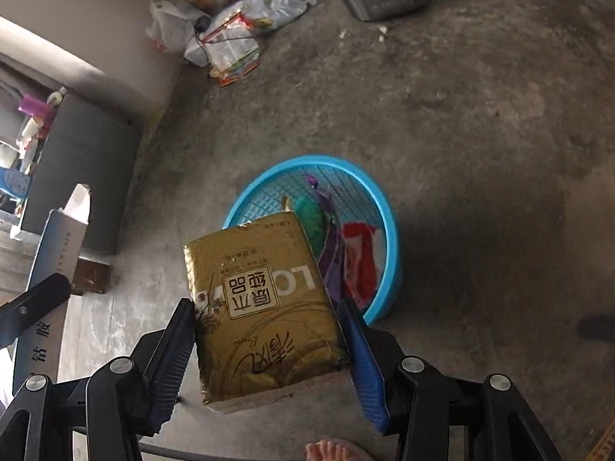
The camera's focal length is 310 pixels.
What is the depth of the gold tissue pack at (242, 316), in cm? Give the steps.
Physical span ≈ 4.8 cm
Edges: (197, 331), (326, 291)
Span in pixels = √((326 - 197)² + (331 - 291)²) = 135 px
Depth = focal length · physical span / span in pixels = 310 · 4.8 / 135 = 11.0 cm
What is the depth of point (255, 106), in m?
0.778
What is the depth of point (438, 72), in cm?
49.0
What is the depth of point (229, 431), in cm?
56.3
